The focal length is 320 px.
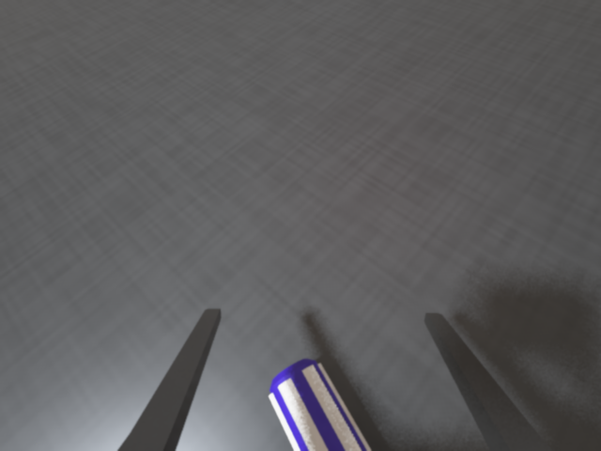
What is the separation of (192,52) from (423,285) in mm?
316

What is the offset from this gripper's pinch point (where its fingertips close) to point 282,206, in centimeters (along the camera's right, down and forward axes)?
(-2.1, -4.7, 9.9)

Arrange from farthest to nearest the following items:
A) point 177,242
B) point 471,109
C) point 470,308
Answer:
point 471,109
point 177,242
point 470,308

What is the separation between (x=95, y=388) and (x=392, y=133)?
25.2cm

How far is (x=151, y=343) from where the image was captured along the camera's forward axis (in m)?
0.177

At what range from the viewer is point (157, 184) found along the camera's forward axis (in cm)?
23.8

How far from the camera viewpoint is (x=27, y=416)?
0.162 metres

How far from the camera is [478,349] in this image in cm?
16.5

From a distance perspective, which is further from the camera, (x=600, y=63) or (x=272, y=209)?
(x=600, y=63)

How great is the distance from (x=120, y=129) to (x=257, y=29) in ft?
0.599

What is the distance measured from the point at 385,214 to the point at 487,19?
27.0 cm

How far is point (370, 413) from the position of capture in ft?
0.503

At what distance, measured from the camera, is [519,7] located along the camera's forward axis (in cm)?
33.5

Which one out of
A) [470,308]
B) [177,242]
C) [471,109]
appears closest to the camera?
[470,308]

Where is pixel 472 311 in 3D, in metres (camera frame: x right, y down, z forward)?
(0.095, 0.047, 0.175)

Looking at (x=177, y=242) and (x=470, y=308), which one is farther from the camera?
(x=177, y=242)

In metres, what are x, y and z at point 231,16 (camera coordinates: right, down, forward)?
(-0.079, -0.238, 0.364)

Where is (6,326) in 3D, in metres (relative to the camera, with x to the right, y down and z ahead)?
(-0.173, 0.059, 0.188)

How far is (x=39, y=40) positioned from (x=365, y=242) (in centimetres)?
43.3

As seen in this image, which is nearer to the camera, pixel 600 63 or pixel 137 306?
pixel 137 306

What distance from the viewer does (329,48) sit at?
0.317 m

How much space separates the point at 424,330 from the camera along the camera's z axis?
172mm

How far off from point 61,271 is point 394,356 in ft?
0.688

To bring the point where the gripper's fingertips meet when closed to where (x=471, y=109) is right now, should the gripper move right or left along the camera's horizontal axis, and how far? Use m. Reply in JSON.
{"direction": "right", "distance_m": 0.130}

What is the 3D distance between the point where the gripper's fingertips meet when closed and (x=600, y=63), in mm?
345

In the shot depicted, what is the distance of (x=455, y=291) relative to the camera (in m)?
0.182
